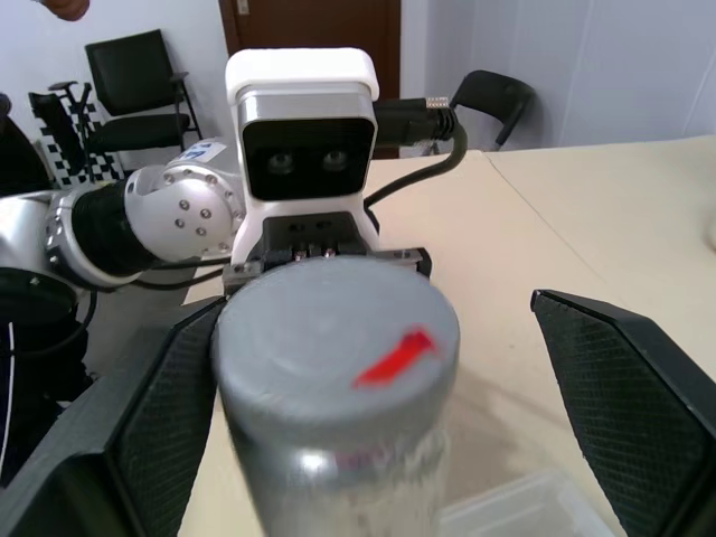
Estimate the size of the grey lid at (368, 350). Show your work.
True span ≈ 4.5 cm
Opposite edges: (214, 360), (457, 345)
Span in pixels = √((457 - 214)² + (360 - 345)²) = 243 px
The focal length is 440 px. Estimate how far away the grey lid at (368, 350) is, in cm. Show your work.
Depth = focal length × true span / span in pixels = 440 × 4.5 / 243 = 8.1 cm
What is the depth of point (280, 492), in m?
0.079
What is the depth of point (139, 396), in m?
0.062
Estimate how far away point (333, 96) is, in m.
0.137
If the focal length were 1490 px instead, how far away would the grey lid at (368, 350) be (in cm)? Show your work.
Depth = focal length × true span / span in pixels = 1490 × 4.5 / 243 = 27.6 cm
